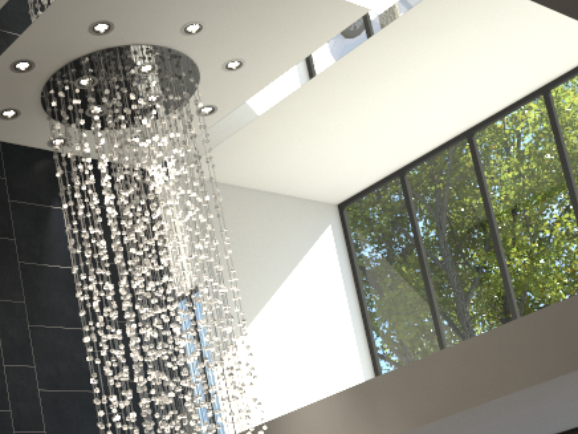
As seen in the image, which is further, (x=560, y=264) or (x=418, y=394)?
(x=560, y=264)

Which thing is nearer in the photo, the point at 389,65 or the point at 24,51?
the point at 24,51

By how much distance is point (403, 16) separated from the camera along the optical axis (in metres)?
9.55

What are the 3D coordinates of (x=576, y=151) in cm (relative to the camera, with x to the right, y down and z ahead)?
(257, -54, 1095)

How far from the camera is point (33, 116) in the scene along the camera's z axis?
9.63m

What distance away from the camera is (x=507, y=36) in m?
10.2

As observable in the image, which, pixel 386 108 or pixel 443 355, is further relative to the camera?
pixel 386 108

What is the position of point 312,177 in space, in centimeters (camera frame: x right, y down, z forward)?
(22, -38, 1203)

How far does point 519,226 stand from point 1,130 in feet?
16.0

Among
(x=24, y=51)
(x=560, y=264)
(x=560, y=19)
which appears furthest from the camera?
(x=560, y=264)

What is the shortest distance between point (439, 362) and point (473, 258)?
2927mm

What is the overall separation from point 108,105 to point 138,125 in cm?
44

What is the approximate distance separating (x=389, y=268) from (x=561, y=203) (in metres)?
2.04

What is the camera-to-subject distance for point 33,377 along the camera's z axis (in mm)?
9079

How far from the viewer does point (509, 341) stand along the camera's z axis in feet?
27.4

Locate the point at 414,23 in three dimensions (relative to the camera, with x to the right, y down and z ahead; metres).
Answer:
(0.97, -1.49, 9.68)

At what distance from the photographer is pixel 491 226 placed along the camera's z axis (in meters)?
11.4

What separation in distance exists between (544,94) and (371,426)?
12.6ft

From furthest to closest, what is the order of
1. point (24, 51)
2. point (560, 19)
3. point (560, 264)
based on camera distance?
point (560, 264)
point (560, 19)
point (24, 51)

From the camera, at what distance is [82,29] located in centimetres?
866

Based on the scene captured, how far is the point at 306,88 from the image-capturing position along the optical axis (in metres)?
10.3

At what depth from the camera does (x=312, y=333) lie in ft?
38.4

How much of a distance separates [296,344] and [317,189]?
1777 mm
